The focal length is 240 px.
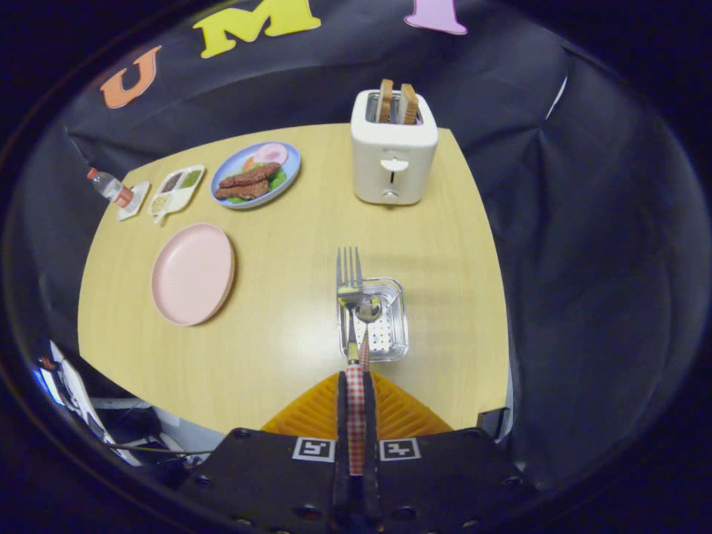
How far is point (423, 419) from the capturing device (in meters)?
0.082

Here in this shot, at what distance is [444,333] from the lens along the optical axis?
340mm

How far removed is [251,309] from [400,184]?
335 millimetres

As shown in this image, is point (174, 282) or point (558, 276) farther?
point (558, 276)

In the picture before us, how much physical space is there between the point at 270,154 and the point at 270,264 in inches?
12.20

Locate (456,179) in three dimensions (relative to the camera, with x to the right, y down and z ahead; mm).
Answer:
(219, -223, 460)

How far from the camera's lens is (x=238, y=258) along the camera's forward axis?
399mm

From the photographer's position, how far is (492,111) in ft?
1.721

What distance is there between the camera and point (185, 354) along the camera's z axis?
32.8cm

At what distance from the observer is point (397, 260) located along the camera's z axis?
0.390 metres

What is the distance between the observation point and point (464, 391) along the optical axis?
30.0 centimetres

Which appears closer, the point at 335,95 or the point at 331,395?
the point at 331,395

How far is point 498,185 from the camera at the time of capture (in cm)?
83.6

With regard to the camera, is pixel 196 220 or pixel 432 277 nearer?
pixel 432 277

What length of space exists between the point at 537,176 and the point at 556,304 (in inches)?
21.37

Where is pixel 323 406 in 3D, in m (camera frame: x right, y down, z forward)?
(-0.016, 0.078, 0.098)

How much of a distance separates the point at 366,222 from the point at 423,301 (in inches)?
7.27
